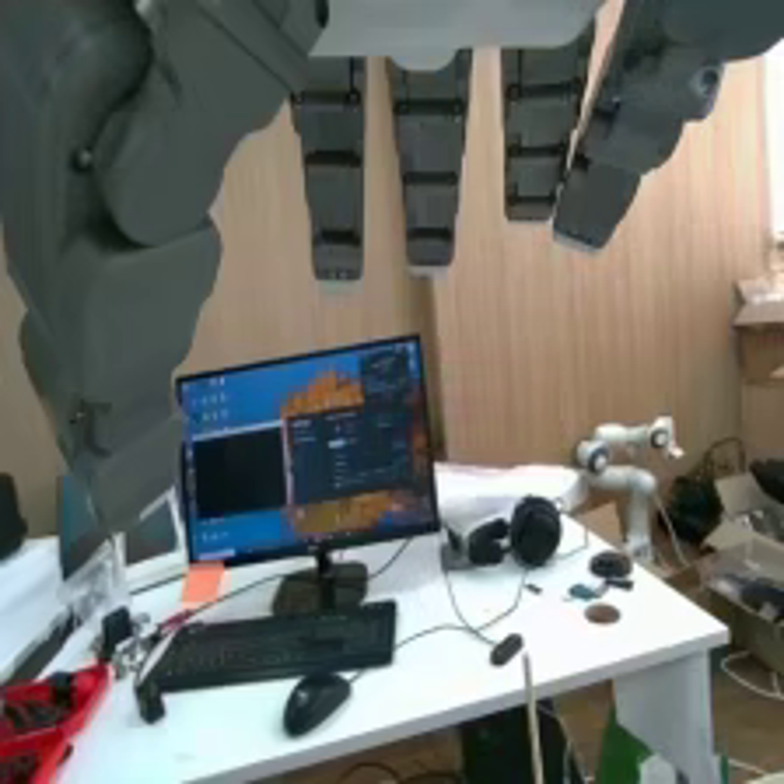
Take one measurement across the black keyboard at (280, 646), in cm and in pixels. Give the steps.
Real span ≈ 43.0 cm
Opposite edges: (164, 660), (393, 633)
Span in the image = sqrt((393 - 164)^2 + (660 - 633)^2) = 231 px
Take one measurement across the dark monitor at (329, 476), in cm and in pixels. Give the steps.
Real span ≈ 54.7 cm
Opposite edges: (182, 496), (432, 462)
Span in the image = sqrt((432 - 182)^2 + (496 - 462)^2) = 252 px
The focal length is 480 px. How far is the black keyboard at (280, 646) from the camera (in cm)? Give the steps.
Depth = focal length * real span / span in the image = 480 * 43.0 / 231 = 89.4 cm
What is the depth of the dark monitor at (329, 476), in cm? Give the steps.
Depth = focal length * real span / span in the image = 480 * 54.7 / 252 = 104.2 cm
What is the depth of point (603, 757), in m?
1.299
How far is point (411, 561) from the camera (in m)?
1.144
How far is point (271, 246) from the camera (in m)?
2.645
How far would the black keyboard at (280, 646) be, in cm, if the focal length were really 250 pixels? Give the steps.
Depth = focal length * real span / span in the image = 250 * 43.0 / 231 = 46.5 cm
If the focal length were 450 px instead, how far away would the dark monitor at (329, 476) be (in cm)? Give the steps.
Depth = focal length * real span / span in the image = 450 * 54.7 / 252 = 97.7 cm
